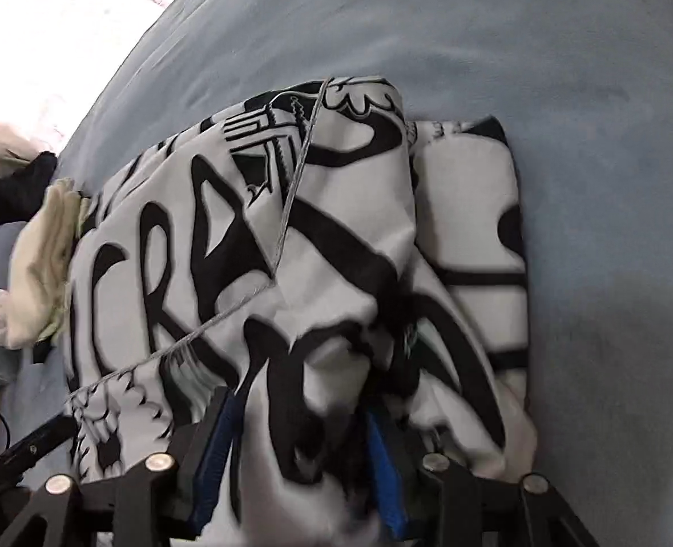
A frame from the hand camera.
Work out how far the spot at column 512, row 379 is from the camera's viewpoint.
(1) 4.5 centimeters
(2) 11.6 centimeters
(3) 7.2 centimeters
(4) 2.8 centimeters
Answer: 2
camera to the spot at column 136, row 64 longer than camera to the spot at column 427, row 108?
(1) No
(2) Yes
Answer: 2
Along the viewing direction, how far away is the spot at column 385, row 171?
(1) 13.5 centimeters
(2) 19.1 centimeters
(3) 38.0 centimeters
(4) 26.9 centimeters
Answer: 1
Find the depth of the spot at column 570, row 185.
(1) 19.5 centimeters
(2) 8.7 centimeters
(3) 13.0 centimeters
(4) 29.2 centimeters
Answer: 3
Relative to the spot at column 479, row 411, how far back does the spot at column 4, row 238 sit?
(1) 72.5 centimeters
(2) 120.2 centimeters
Answer: 1
